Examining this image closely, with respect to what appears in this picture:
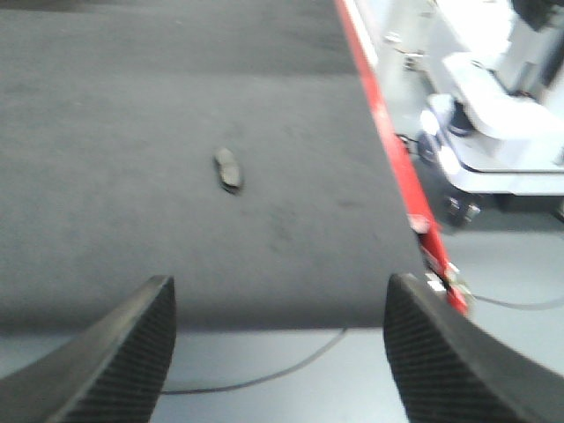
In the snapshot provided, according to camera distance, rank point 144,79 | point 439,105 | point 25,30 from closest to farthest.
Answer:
point 144,79 → point 25,30 → point 439,105

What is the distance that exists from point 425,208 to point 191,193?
380 mm

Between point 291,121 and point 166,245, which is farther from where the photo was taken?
point 291,121

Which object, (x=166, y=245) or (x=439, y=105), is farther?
(x=439, y=105)

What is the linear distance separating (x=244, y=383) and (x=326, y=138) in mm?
830

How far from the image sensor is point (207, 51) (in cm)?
104.2

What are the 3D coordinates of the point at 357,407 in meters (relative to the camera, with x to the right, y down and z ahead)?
(0.219, 0.612, 1.272)

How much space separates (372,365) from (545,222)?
3.575 ft

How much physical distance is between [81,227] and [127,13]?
738mm

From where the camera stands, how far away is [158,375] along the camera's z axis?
0.360 ft

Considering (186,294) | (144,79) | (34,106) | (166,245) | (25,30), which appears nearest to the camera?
(186,294)

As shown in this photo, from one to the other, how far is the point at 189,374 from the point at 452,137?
1261mm

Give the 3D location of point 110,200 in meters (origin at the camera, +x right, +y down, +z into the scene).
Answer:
(-0.268, 0.005, 0.684)

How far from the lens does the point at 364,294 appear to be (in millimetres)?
611

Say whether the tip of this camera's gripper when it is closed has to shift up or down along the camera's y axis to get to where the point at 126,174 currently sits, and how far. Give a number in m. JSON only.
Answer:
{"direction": "up", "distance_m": 0.068}

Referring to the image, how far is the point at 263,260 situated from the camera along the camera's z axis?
626 millimetres

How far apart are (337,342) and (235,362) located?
331 mm

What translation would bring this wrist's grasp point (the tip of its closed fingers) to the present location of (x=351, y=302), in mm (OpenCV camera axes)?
(96, 117, 483)

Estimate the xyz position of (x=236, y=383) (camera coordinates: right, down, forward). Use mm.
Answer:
(-133, 552, 1291)

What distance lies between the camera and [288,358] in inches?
53.59

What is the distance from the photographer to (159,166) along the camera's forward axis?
74.8 centimetres

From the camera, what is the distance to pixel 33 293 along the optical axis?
570 millimetres

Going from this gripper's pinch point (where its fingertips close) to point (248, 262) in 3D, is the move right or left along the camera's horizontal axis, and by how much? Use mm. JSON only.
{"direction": "left", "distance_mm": 48}

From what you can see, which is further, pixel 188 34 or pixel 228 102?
pixel 188 34

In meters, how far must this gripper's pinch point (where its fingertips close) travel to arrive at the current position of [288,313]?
0.489

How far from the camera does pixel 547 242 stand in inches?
71.30

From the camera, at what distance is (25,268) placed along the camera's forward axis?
1.931ft
